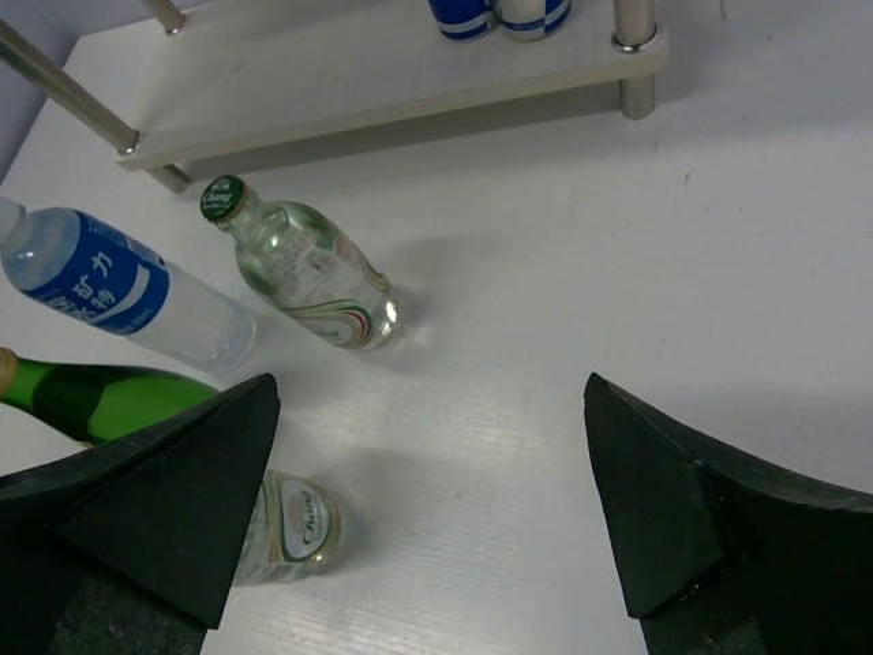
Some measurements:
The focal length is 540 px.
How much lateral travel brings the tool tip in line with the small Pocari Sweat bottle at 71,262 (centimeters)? Left by 21.7 centimetres
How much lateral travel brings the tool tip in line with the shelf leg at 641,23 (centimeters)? Right by 12.5 centimetres
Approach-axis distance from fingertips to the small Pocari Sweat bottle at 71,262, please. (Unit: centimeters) 14.5 centimetres
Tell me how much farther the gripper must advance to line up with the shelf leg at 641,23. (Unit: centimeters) 28.0 centimetres
